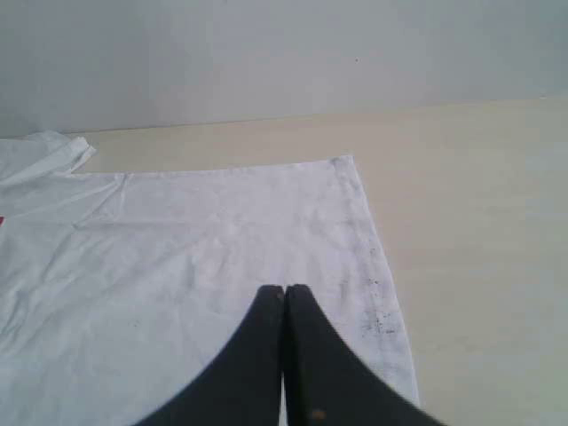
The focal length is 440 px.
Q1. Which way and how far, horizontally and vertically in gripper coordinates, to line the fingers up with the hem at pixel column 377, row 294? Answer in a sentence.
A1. To center the hem at pixel column 377, row 294 on the tool axis, the gripper moves 8.1 cm right and 13.0 cm down.

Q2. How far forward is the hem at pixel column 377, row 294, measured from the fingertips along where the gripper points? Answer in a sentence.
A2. The gripper's remaining advance to be level with the hem at pixel column 377, row 294 is 20.8 cm.

